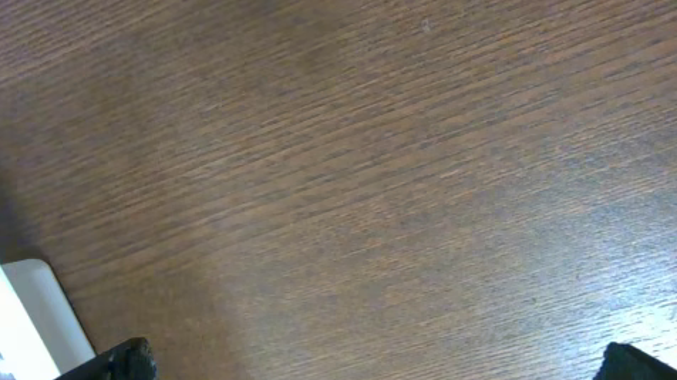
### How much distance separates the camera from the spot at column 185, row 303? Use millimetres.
235 mm

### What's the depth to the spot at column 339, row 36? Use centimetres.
19.7 cm

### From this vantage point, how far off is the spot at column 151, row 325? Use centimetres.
24.0 cm

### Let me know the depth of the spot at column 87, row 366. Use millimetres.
80 mm

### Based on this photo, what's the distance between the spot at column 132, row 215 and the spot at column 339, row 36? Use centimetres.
13.0 cm

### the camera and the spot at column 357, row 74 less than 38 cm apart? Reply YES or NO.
YES

